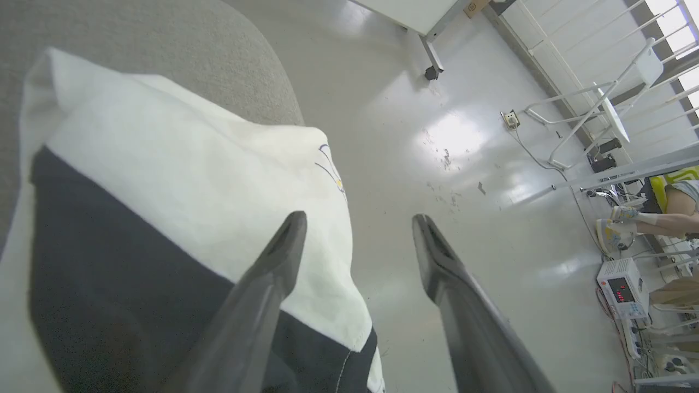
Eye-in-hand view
how far away is the surface at x=158, y=290 from the camera in this shot
(A) 7.7 cm (B) 4.4 cm (C) 13.4 cm
Answer: (C)
Which one is deeper in the image, the surface at x=202, y=73 or the surface at x=315, y=24?
(A) the surface at x=315, y=24 (B) the surface at x=202, y=73
Answer: (A)
In three-dimensional space, how far apart are the surface at x=154, y=22 and the surface at x=215, y=76?
(A) 5.4 cm (B) 9.8 cm
Answer: (A)
Where along the depth axis is the surface at x=131, y=42, counting from the camera?
(A) 9.0 cm (B) 4.6 cm (C) 17.4 cm (D) 33.7 cm
Answer: (C)
